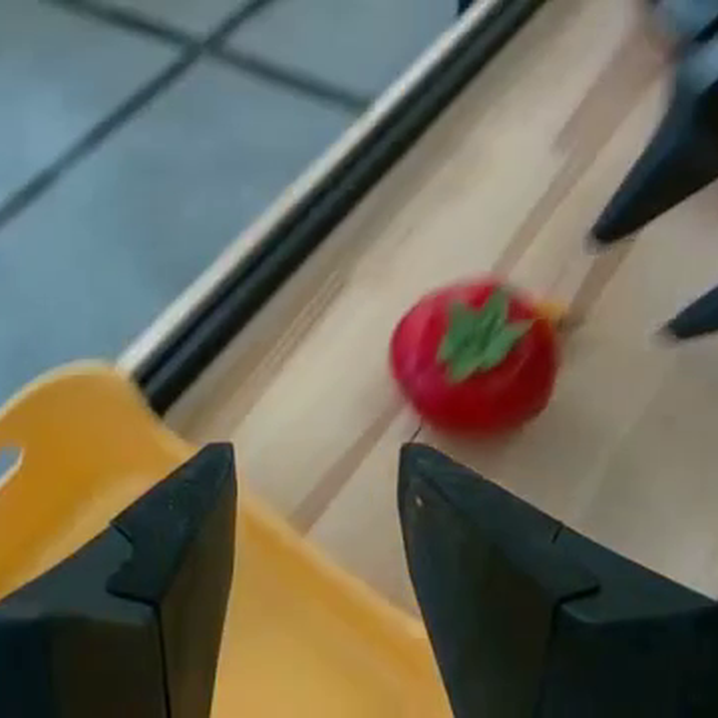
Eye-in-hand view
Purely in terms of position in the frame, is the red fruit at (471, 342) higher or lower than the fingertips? Higher.
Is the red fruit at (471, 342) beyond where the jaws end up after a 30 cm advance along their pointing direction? No.
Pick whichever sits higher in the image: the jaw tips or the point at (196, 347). The point at (196, 347).
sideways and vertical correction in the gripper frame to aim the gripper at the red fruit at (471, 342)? 7.0 cm to the right; 2.2 cm down.
